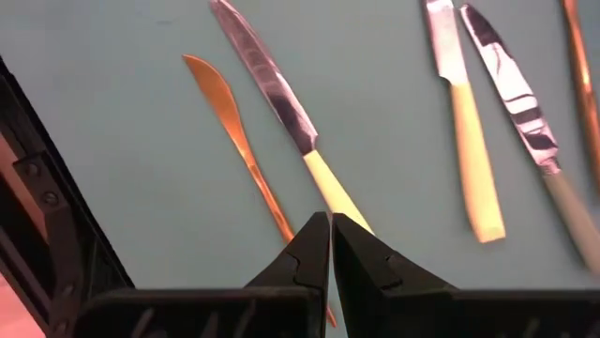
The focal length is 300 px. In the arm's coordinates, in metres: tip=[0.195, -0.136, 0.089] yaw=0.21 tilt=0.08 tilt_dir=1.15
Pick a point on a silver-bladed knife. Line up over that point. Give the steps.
Silver-bladed knife: pixel (272, 89)
Going straight down, the gripper lands at: (311, 157)
Error right in the picture: about -0.025 m
Error up in the picture: about 0.045 m
Picture right, in the arm's axes = (cos(yaw), sin(yaw)) = (cos(0.21), sin(0.21)) = (0.978, 0.208)
Picture up, in the arm's axes = (-sin(yaw), cos(yaw)) = (-0.208, 0.978)
Move = error right * picture right + error up * picture up = -0.025 * (0.978, 0.208) + 0.045 * (-0.208, 0.978) = (-0.034, 0.039) m
Target = tip + move = (0.195, -0.136) + (-0.034, 0.039) = (0.161, -0.097) m
Distance to move = sqrt((-0.034)^2 + 0.039^2) = 0.052 m
Lined up before moving (within 0.02 m)? 0.052 >= 0.02, so no
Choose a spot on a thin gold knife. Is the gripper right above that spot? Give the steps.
Thin gold knife: pixel (230, 109)
Going straight down, the gripper lands at: (311, 157)
Error right in the picture: about -0.053 m
Error up in the picture: about 0.033 m
Picture right, in the arm's axes = (cos(yaw), sin(yaw)) = (cos(0.21), sin(0.21)) = (0.978, 0.208)
Picture up, in the arm's axes = (-sin(yaw), cos(yaw)) = (-0.208, 0.978)
Move = error right * picture right + error up * picture up = -0.053 * (0.978, 0.208) + 0.033 * (-0.208, 0.978) = (-0.059, 0.021) m
Target = tip + move = (0.195, -0.136) + (-0.059, 0.021) = (0.136, -0.115) m
Distance to move = sqrt((-0.059)^2 + 0.021^2) = 0.063 m
Lined up (within 0.02 m)? 0.063 >= 0.02, so no
